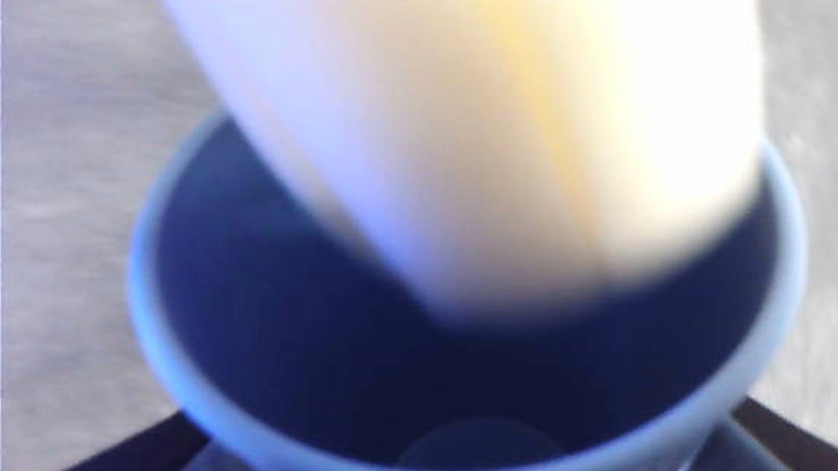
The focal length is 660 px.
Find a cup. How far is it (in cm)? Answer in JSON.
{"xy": [467, 427], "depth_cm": 16.1}
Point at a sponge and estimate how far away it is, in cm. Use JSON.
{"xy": [481, 78], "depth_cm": 11.4}
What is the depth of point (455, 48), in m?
0.112
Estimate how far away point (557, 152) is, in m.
0.120
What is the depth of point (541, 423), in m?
0.158
